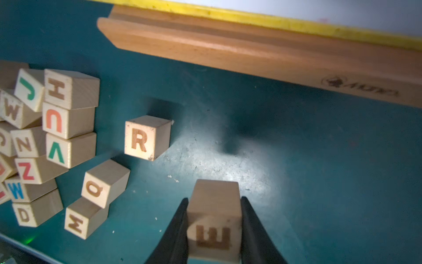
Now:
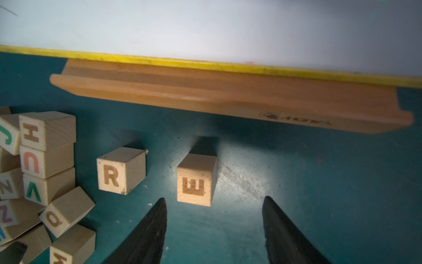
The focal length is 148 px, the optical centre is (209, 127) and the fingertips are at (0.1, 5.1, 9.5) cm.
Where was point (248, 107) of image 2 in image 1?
[316, 68]
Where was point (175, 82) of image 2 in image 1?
[237, 36]
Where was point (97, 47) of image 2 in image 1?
out of view
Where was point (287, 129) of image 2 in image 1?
[326, 110]
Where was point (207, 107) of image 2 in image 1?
[265, 67]
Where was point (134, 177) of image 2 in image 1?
[161, 145]
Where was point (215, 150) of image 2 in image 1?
[244, 127]
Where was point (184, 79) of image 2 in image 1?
[246, 35]
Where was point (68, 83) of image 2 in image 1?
[117, 28]
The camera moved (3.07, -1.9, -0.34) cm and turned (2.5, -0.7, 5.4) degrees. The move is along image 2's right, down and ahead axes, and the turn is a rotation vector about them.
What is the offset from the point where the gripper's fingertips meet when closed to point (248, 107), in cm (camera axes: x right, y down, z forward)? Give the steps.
In image 1: (316, 68)
Lens distortion: small
Without the rotation = (316, 68) rotated by (-2.5, 0.7, -5.4) degrees = (311, 65)
Shift in x = 311 - 248 = 63 px
Pixels from centre = 311 - 209 = 102 px
Depth = (focal length * move right - pixels from centre * move ahead) / shift = (148 * 3.07 - 102 * (-0.34)) / 63 = (454.36 - (-34.68)) / 63 = 489.04 / 63 = 7.8 cm
Right of the camera = (x - centre x) * depth / focal length = (248 - 209) * 7.8 / 148 = 2.1 cm
Down from the camera = (y - centre y) * depth / focal length = (107 - 127) * 7.8 / 148 = -1.1 cm
From the fingertips = (right, down, depth) - fingertips = (2.1, -1.1, 7.8) - (0.1, 5.1, 9.5) = (2.0, -6.2, -1.7) cm
Is that point where the fingertips would close? no
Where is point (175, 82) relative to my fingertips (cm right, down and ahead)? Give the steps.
In image 1: (237, 36)
Lens distortion: small
Without the rotation = (237, 36) rotated by (-2.5, 0.7, -5.4) degrees = (230, 42)
Shift in x = 230 - 175 = 55 px
Pixels from centre = 230 - 209 = 21 px
Depth = (focal length * move right - pixels from centre * move ahead) / shift = (148 * 3.07 - 21 * (-0.34)) / 55 = (454.36 - (-7.14)) / 55 = 461.5 / 55 = 8.4 cm
Right of the camera: about -1.9 cm
Down from the camera: about -2.4 cm
From the fingertips = (right, down, depth) - fingertips = (-1.9, -2.4, 8.4) - (0.1, 5.1, 9.5) = (-2.0, -7.5, -1.1) cm
Is that point where the fingertips would close? no
